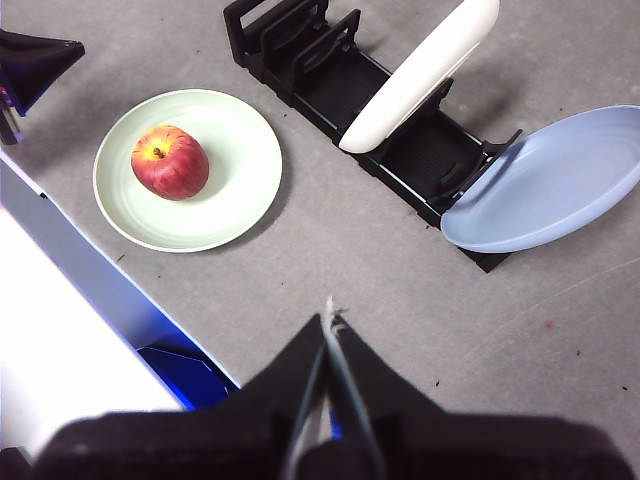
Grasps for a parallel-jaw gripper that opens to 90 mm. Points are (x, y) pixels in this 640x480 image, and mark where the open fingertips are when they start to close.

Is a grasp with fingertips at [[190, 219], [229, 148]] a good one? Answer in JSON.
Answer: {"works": false, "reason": "misses"}

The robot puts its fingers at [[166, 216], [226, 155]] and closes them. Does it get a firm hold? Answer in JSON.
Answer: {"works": false, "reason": "slips"}

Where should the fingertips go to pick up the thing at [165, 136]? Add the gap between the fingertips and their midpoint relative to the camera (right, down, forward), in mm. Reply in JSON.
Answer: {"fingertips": [[131, 185], [211, 147]], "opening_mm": 90, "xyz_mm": [-163, -76, 473]}

